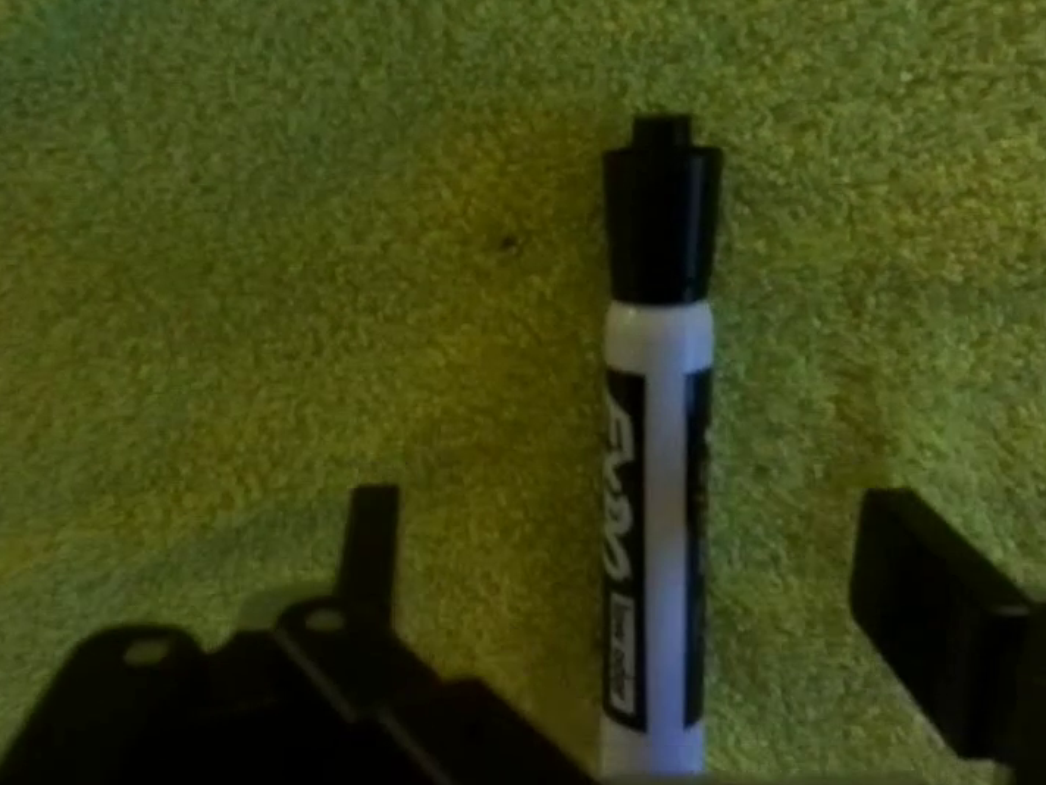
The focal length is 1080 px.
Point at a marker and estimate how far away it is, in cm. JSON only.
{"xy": [664, 513], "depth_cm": 17.8}
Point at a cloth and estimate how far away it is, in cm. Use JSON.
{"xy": [150, 221], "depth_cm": 19.2}
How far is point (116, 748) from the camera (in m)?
0.097
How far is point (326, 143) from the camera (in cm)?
18.3
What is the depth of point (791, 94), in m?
0.169
